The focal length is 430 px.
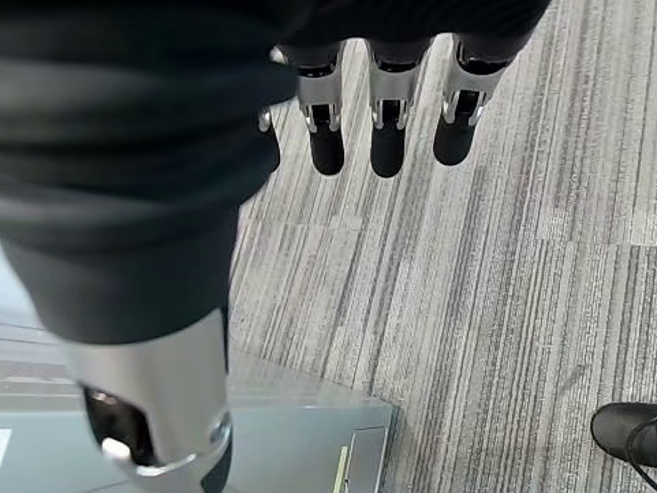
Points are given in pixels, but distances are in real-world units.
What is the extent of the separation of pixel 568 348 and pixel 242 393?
0.409m

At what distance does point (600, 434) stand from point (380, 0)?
0.576 meters

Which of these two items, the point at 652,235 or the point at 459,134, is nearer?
the point at 459,134

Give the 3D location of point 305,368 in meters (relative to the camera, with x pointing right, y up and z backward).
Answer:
(-0.039, -0.204, -0.715)

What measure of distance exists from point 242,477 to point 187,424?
319 millimetres

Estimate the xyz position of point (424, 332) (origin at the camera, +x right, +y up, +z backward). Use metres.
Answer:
(0.142, -0.128, -0.625)

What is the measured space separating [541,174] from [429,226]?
17.4 centimetres

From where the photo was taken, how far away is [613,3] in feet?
2.088

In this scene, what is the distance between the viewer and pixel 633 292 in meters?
0.517

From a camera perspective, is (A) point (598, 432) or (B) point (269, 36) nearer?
(B) point (269, 36)

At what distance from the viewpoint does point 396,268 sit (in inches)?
26.71

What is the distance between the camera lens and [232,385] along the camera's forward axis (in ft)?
1.390

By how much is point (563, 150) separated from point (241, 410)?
0.552 m

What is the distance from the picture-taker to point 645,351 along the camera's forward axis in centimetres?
49.3

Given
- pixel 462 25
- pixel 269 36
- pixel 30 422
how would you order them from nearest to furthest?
pixel 269 36, pixel 462 25, pixel 30 422

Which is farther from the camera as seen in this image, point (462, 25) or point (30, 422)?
point (30, 422)

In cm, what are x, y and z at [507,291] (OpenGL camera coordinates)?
(24.9, -6.3, -58.4)

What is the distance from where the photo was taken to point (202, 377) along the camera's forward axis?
0.072 meters

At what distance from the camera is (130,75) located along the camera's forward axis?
4.7 centimetres

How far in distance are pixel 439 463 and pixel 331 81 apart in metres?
0.565

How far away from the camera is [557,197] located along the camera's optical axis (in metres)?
0.591

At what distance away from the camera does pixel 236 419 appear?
34.3 centimetres

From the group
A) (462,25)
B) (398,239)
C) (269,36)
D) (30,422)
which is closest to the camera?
(269,36)
